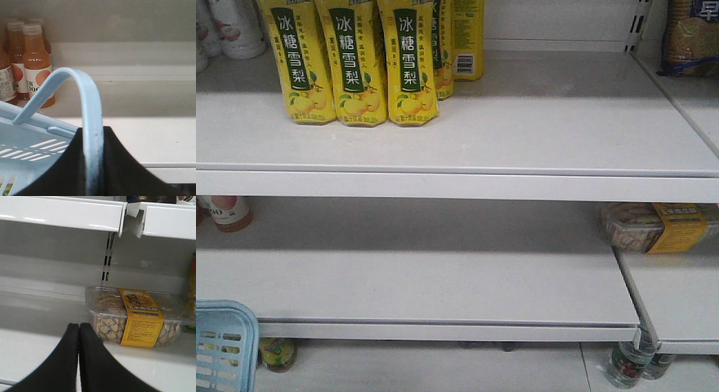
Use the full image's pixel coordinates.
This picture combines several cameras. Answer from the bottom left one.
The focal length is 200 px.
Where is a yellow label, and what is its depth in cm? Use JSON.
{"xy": [139, 316], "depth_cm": 40.9}
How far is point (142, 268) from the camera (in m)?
0.590
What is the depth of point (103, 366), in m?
0.073
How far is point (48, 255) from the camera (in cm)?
61.3
